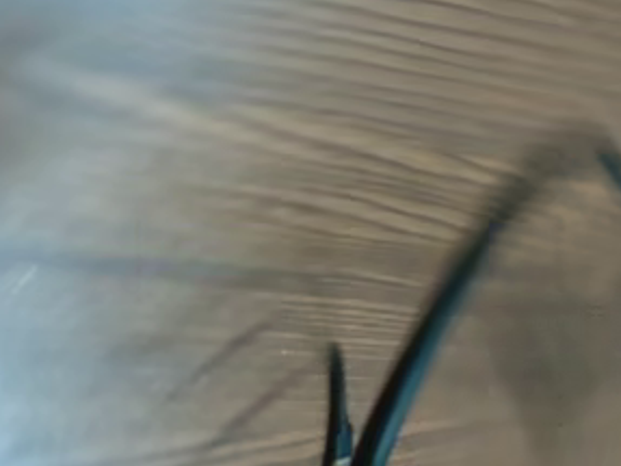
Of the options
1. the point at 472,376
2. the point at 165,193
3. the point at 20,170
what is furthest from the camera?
the point at 472,376

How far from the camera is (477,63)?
34.7cm

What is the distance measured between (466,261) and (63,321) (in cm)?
21.2

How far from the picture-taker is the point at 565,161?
15.57 inches

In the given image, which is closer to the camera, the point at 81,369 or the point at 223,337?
the point at 81,369

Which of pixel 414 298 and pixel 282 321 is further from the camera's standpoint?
pixel 414 298

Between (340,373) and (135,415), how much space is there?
4.33 inches

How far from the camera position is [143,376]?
1.078 feet

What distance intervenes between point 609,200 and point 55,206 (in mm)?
317

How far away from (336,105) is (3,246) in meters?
0.15

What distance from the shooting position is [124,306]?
0.31 metres

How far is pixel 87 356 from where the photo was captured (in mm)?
313

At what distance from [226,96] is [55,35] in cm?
6.9

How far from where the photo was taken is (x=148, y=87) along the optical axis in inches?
11.19

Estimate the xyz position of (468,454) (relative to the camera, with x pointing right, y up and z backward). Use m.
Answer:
(0.105, -0.146, -0.454)

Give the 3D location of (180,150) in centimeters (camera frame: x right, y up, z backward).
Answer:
(-5.3, 3.4, -29.9)

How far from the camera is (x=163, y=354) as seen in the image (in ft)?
1.08

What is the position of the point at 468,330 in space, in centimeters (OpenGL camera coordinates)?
(9.4, -5.8, -41.0)

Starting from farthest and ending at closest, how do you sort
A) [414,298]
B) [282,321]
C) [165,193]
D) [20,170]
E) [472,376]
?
[472,376]
[414,298]
[282,321]
[165,193]
[20,170]

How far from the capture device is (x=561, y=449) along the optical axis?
0.50 m

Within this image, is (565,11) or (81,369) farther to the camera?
(565,11)

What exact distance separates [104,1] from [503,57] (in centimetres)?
19.2

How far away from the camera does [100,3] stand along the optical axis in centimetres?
26.6
